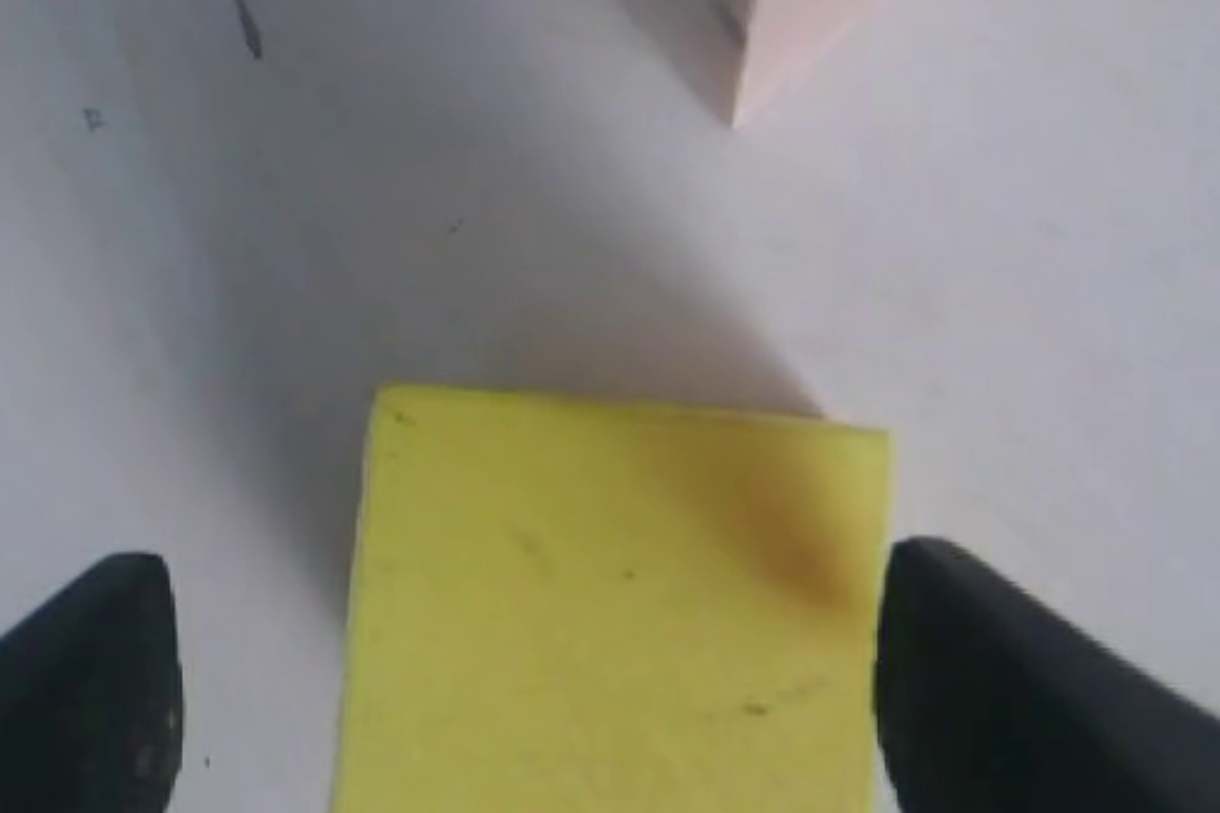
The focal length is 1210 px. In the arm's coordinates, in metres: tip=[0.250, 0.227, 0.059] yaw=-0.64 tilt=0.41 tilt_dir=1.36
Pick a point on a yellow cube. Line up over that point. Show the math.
Yellow cube: pixel (607, 713)
Spot straight below the gripper: (550, 600)
Error right in the picture ≈ 0.007 m
Error up in the picture ≈ -0.011 m
Picture right, in the arm's axes = (cos(yaw), sin(yaw)) = (cos(-0.64), sin(-0.64)) = (0.802, -0.597)
Picture up, in the arm's axes = (-sin(yaw), cos(yaw)) = (0.597, 0.802)
Move = error right × picture right + error up × picture up = 0.007 × (0.802, -0.597) + (-0.011) × (0.597, 0.802) = (-0.001, -0.013) m
Target = tip + move = (0.250, 0.227) + (-0.001, -0.013) = (0.249, 0.214) m
Length of the move = √((-0.001)² + (-0.013)²) = 0.013 m
Lined up before moving (within 0.02 m)? 0.013 < 0.02, so yes
